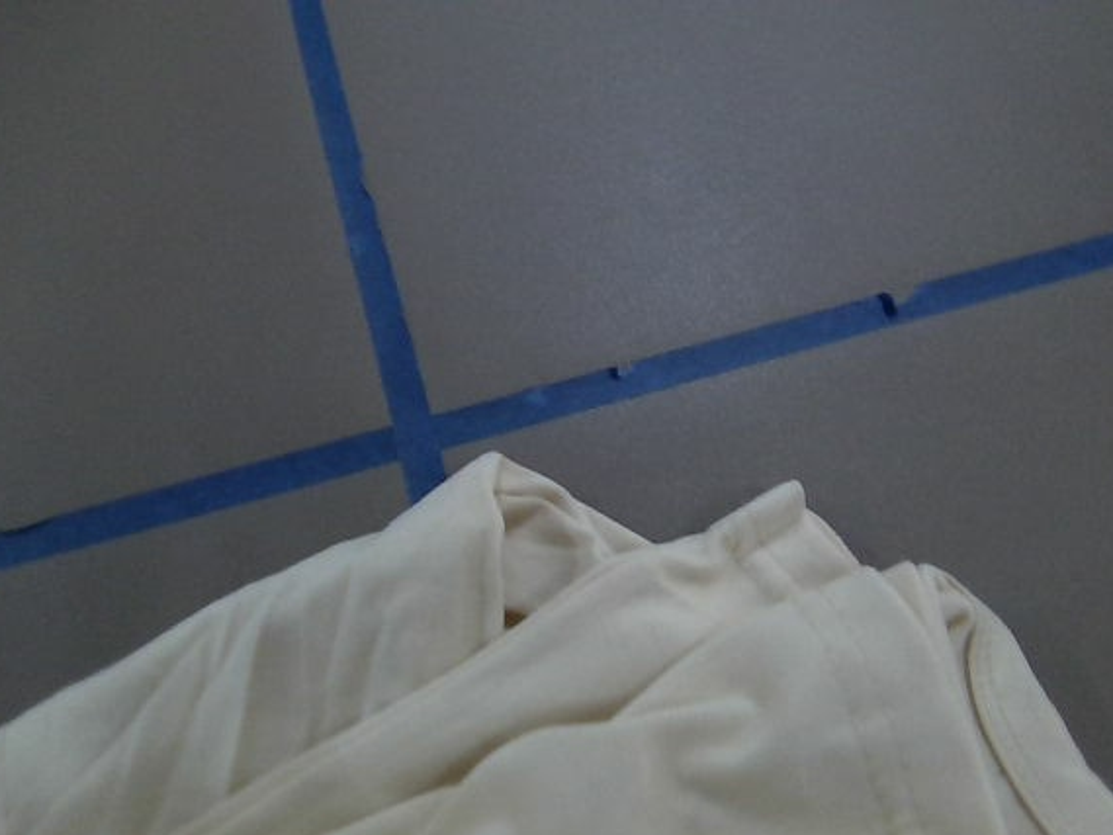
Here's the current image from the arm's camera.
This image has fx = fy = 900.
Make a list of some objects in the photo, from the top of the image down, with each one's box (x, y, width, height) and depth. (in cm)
- blue tape: [291, 0, 155, 501]; 23.3 cm
- blue tape: [436, 295, 458, 151]; 23.2 cm

